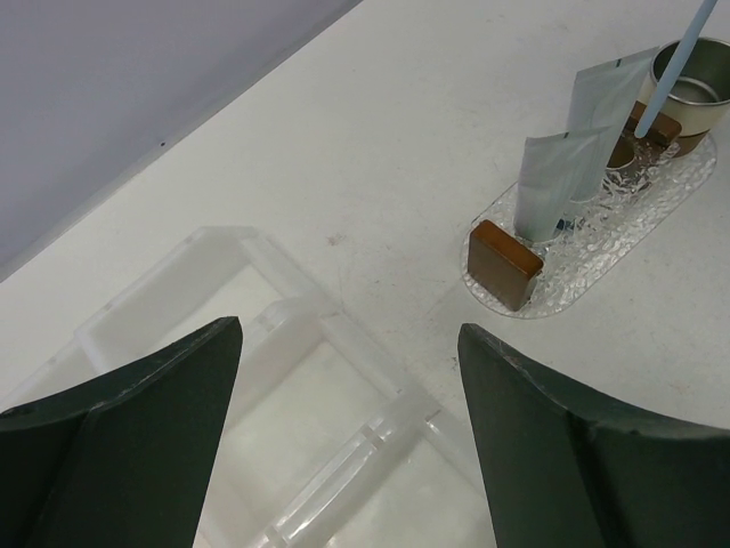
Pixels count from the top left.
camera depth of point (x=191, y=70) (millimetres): 560
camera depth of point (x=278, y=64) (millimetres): 596
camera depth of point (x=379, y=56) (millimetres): 568
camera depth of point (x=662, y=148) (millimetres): 370
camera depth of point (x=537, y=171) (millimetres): 291
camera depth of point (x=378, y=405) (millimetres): 391
